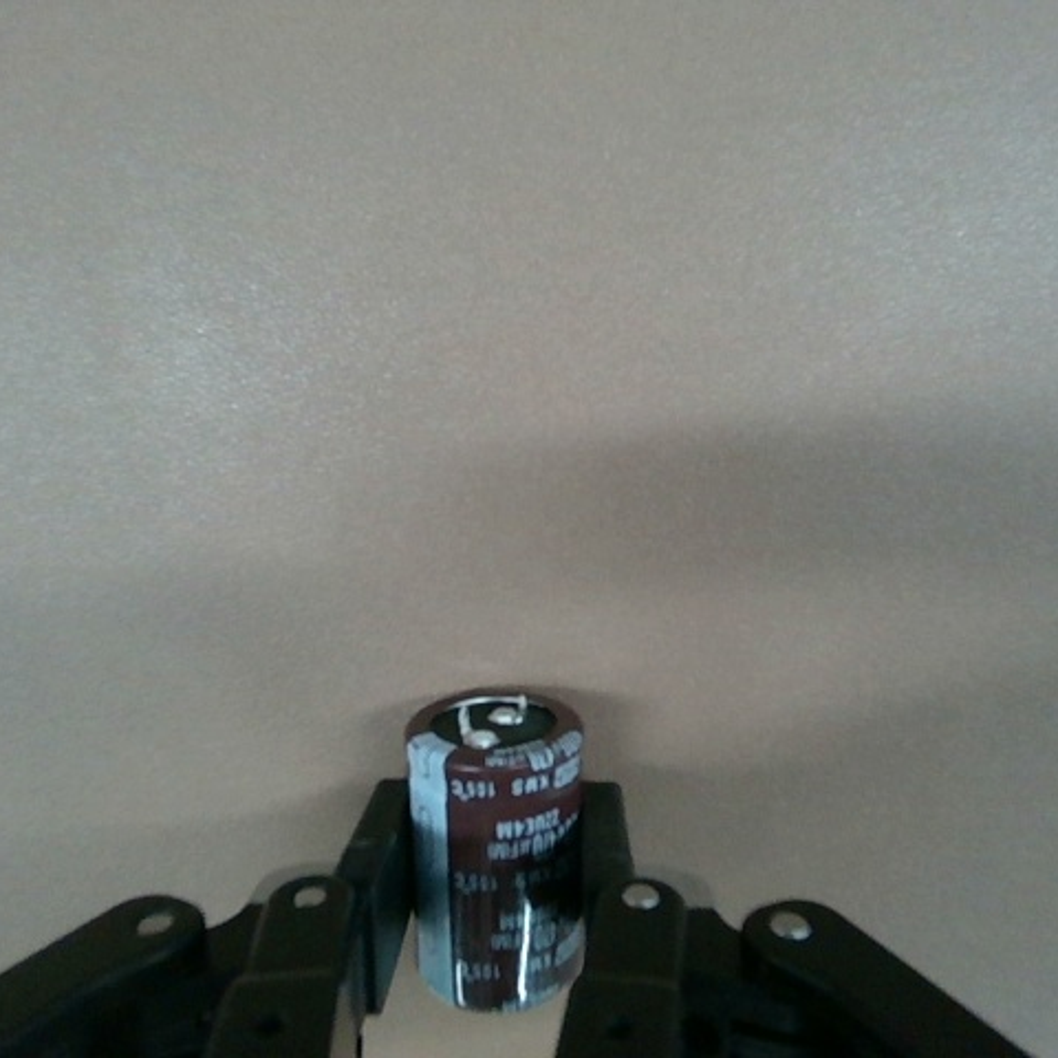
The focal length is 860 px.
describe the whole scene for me Two black gripper jaws come in from the bottom of the frame with a brown cylindrical capacitor between them. The capacitor has light printed text and a pale stripe down its side, with metal terminals on the end facing up. The rest of the view is a plain beige-grey surface with soft shadows and nothing else on it.
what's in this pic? A black two-finger gripper is holding a dark brown cylindrical capacitor with a pale stripe, against a plain beige-grey surface.
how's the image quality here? Dim, a bit soft and grainy.
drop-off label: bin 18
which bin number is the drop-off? The drop-off is bin 18.
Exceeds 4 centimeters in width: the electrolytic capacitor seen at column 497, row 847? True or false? false
